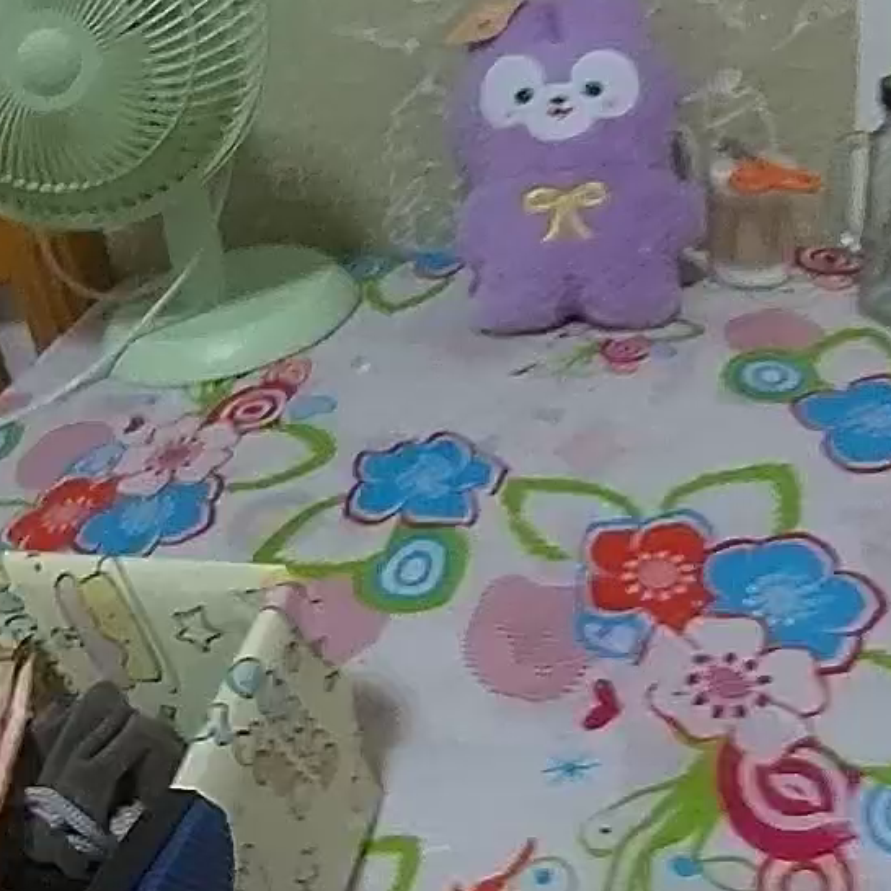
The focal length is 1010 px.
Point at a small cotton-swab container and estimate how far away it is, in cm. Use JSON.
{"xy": [751, 221], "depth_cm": 58.3}
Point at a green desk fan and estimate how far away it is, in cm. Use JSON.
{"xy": [79, 66], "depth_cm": 40.4}
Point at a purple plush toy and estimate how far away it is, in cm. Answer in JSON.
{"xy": [576, 155], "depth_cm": 53.6}
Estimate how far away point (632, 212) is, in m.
0.544
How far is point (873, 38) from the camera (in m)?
0.584
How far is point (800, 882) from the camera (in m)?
0.280
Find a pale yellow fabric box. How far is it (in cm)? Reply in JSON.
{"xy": [274, 802], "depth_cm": 23.2}
